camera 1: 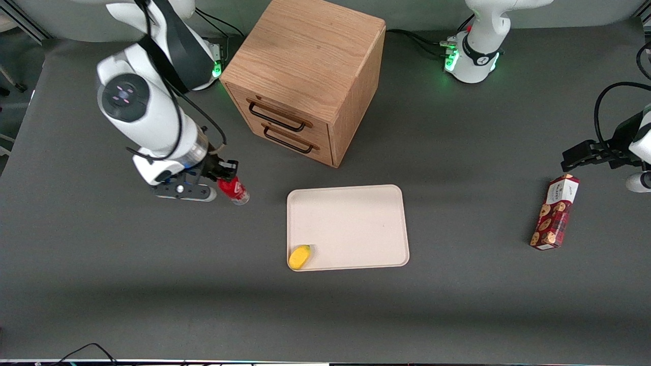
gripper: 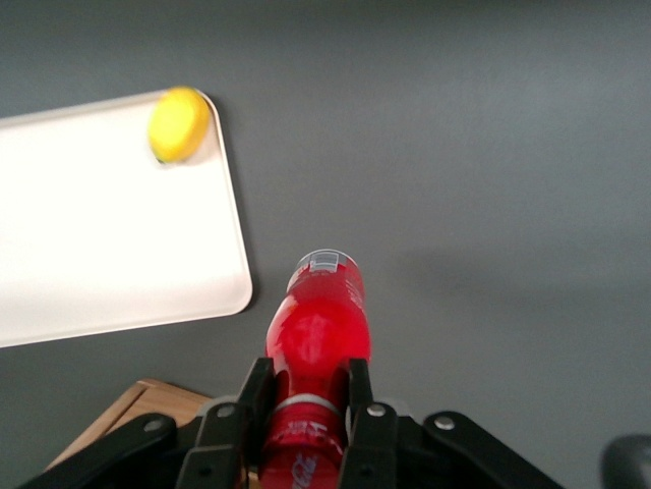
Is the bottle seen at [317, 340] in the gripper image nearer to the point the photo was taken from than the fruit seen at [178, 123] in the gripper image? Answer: yes
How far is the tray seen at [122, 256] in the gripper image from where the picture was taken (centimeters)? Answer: 48.5 cm
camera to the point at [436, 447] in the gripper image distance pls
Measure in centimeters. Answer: 9.7 cm
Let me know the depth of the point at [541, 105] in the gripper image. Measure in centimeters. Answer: 44.4 cm
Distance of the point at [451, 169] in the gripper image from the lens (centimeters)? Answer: 45.9 cm
